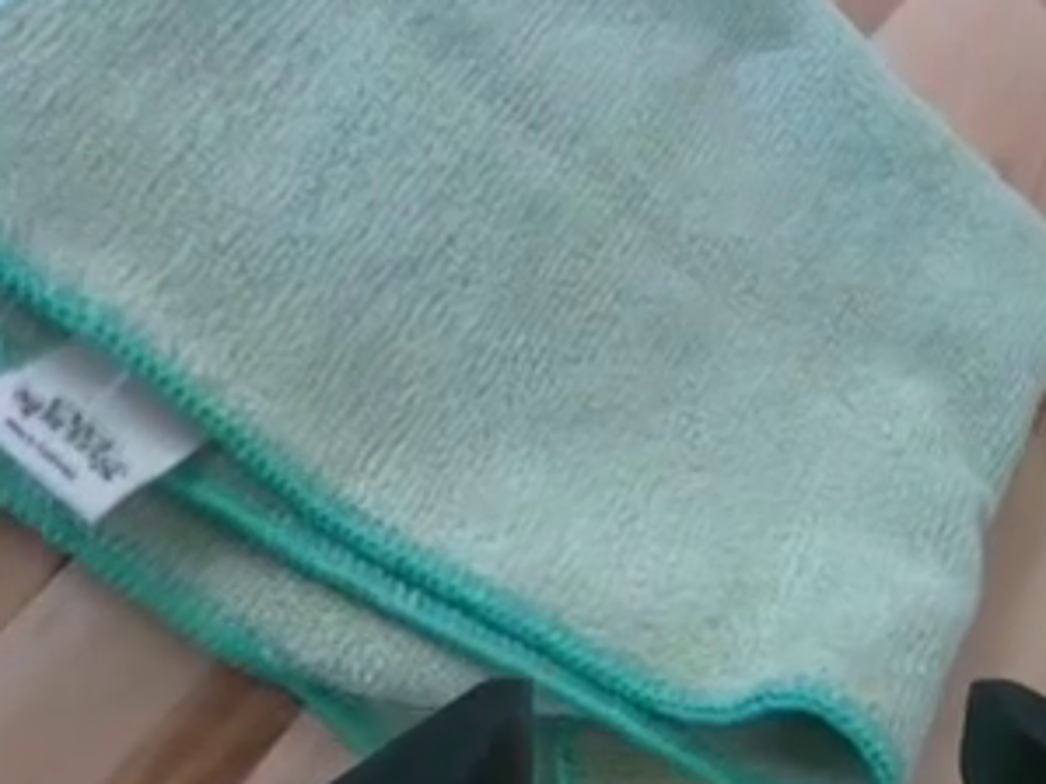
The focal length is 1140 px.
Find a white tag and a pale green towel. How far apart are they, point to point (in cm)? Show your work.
White tag: pixel (78, 425), depth ≈ 16.5 cm
Pale green towel: pixel (484, 190), depth ≈ 20.8 cm
Gap across the image ≈ 7.1 cm
Depth gap = 20.8 − 16.5 = 4.3 cm
Total distance = √(gap across the image² + depth gap²) = √(7.1² + 4.3²) = 8.3 cm
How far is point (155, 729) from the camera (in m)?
0.18
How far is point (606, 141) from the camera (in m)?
0.22
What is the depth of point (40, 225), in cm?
16.7
